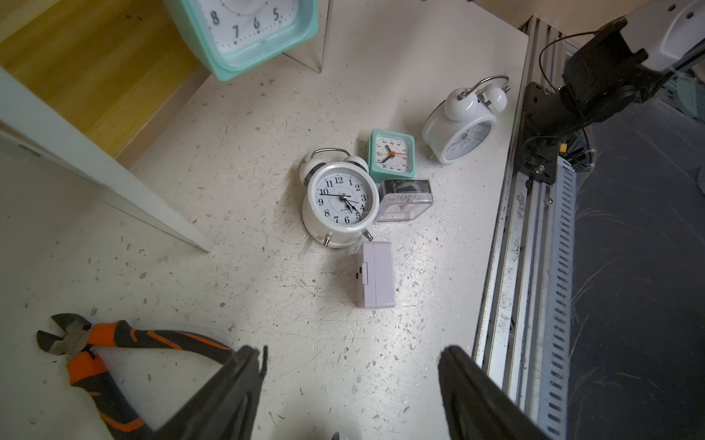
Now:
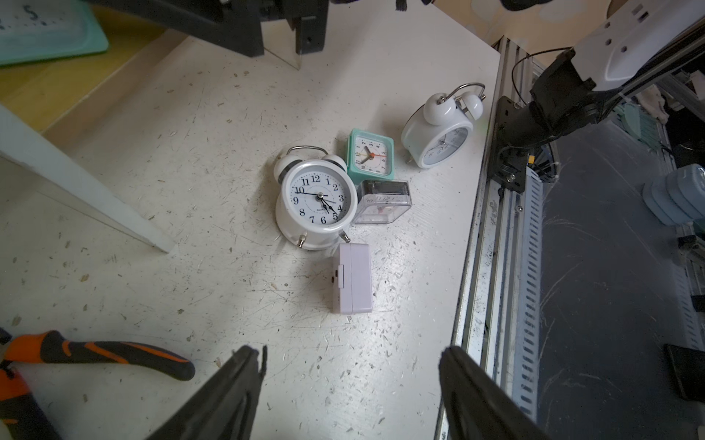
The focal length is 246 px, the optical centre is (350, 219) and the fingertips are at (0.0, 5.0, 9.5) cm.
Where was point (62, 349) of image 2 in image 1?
[130, 336]
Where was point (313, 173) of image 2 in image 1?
[336, 174]
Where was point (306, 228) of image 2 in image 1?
[331, 228]
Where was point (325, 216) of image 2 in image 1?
[348, 216]
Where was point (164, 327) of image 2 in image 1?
[209, 318]
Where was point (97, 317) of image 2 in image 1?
[155, 309]
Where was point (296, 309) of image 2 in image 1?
[324, 303]
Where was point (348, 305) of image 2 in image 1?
[372, 301]
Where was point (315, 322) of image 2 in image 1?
[341, 315]
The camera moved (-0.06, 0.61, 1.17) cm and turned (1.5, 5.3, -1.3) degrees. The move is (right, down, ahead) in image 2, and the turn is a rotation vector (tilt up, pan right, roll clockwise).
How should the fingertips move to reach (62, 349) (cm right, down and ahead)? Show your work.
In image 1: (130, 336)
Lens distortion: small
Without the rotation = (130, 336) rotated by (-1.5, -5.3, 1.3) degrees = (79, 350)
Disparity in x = 79 − 62 = 17 px
Pixels from centre = 79 − 350 = -271 px
Depth = (focal length × move right − pixels from centre × move ahead) / disparity = (246 × (-0.06) − (-271) × 1.17) / 17 = (-14.76 − (-317.07)) / 17 = 302.31 / 17 = 17.8 cm
Right of the camera ≈ -20.9 cm
Down from the camera ≈ 8.9 cm
From the fingertips = (right, down, depth) − fingertips = (-20.9, 8.9, 17.8) − (0.0, 5.0, 9.5) = (-20.9, 3.9, 8.3) cm
Would the fingertips close on that exact spot? no
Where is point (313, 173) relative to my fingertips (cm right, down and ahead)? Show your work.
In image 1: (336, 174)
Lens distortion: small
Without the rotation = (336, 174) rotated by (-1.5, -5.3, 1.3) degrees = (314, 180)
Disparity in y = 180 − 173 = 7 px, too small to triangulate
Depth ≈ 26.9 cm
Right of the camera ≈ -4.0 cm
Down from the camera ≈ -4.8 cm
From the fingertips = (right, down, depth) − fingertips = (-4.0, -4.8, 26.9) − (0.0, 5.0, 9.5) = (-4.0, -9.8, 17.4) cm
Would the fingertips close on that exact spot? no
